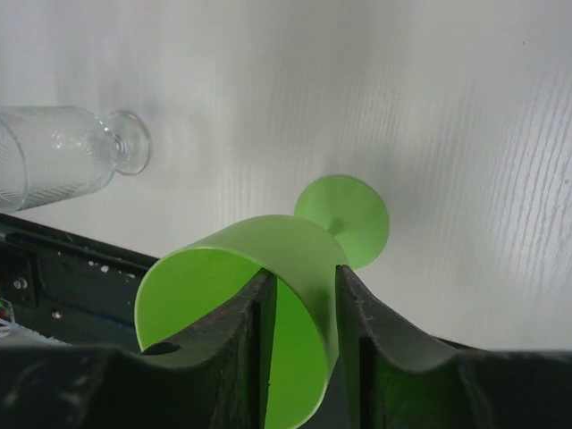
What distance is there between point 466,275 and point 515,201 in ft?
0.204

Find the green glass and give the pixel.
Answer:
(204, 268)

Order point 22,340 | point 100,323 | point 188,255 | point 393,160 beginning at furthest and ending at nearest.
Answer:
point 22,340, point 100,323, point 393,160, point 188,255

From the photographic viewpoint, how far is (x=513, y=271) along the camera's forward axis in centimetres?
25.4

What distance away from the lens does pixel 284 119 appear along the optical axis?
29.2 centimetres

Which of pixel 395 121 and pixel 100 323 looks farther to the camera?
pixel 100 323

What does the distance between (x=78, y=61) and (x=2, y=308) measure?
326 mm

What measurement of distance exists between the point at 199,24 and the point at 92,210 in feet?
0.705

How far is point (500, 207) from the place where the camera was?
0.810 feet

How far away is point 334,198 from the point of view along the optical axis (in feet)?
0.957

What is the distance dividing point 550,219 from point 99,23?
1.245ft

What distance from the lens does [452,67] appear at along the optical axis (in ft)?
0.778

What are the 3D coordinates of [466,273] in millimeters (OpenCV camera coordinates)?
(129, 42, 267)

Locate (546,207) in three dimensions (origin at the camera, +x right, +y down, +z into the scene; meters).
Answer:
(0.168, -0.004, 0.236)

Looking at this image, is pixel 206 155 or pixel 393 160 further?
pixel 206 155

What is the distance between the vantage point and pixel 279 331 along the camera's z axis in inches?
5.79

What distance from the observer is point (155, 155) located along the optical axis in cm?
35.0

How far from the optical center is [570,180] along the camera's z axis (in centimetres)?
22.6
